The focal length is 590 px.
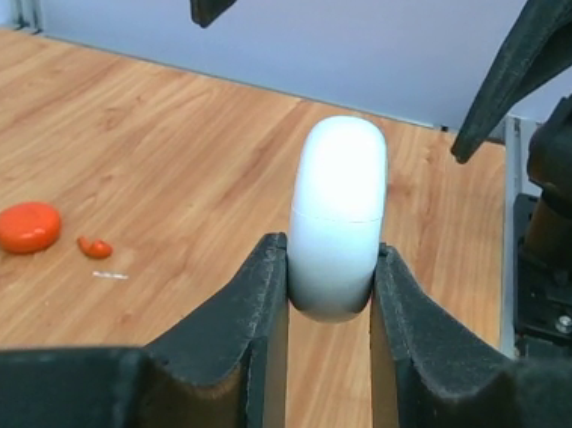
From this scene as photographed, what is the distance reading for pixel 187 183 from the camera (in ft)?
1.872

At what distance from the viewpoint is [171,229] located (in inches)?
20.14

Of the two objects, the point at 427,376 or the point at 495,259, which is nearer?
the point at 427,376

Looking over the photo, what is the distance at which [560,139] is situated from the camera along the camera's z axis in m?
0.428

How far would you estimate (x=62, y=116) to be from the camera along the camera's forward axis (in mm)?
650

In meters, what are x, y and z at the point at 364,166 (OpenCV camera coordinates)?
(0.017, -0.010, 0.125)

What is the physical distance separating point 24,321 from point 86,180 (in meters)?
0.178

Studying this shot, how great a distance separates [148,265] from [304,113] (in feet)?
1.048

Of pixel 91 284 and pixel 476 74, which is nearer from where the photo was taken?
pixel 91 284

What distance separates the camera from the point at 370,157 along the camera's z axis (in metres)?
0.126

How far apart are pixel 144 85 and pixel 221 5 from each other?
601mm

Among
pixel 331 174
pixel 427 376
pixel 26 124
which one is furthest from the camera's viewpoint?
pixel 26 124

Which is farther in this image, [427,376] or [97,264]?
[97,264]

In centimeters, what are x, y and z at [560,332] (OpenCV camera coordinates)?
(20.8, 9.0, 43.6)

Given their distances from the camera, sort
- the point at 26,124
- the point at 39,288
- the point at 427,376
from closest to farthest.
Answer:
the point at 427,376 → the point at 39,288 → the point at 26,124

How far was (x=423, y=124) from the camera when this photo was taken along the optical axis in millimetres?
765

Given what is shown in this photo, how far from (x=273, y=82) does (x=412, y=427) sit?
819mm

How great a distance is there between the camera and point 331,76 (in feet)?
2.701

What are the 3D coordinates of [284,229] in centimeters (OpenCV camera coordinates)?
(0.0, 1.3, 52.6)

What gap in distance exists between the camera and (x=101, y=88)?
2.346 ft

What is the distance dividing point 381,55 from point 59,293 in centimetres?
52.5

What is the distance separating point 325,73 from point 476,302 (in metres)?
0.456

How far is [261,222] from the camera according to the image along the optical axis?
531mm
